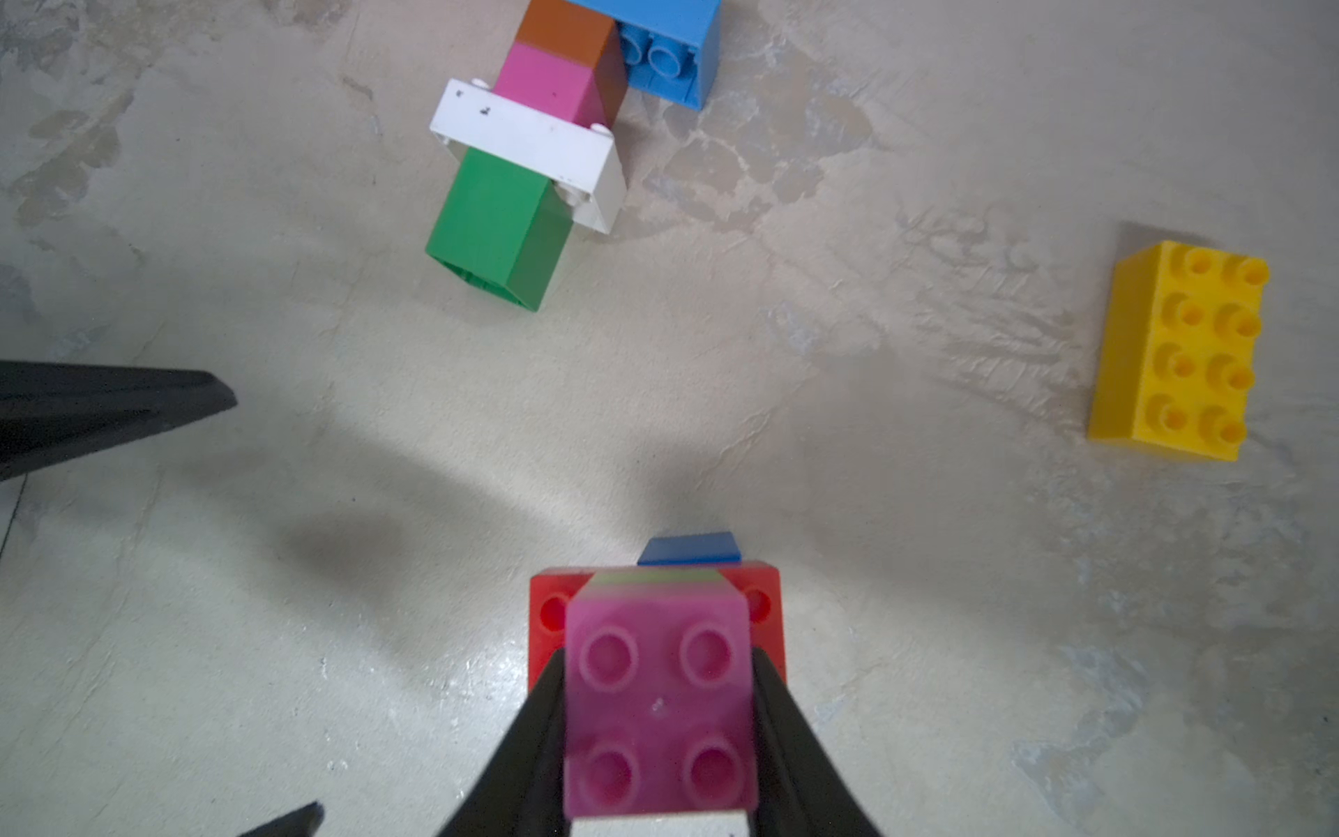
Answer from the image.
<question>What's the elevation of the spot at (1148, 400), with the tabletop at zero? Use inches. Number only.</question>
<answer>0.8</answer>
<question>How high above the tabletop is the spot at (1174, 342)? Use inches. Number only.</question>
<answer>0.8</answer>
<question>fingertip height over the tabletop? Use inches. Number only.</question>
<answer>3.5</answer>
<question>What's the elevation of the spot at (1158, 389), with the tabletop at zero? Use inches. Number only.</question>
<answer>0.8</answer>
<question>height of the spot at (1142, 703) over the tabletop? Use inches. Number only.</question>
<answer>0.0</answer>
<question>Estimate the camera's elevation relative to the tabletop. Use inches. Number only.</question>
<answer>7.3</answer>
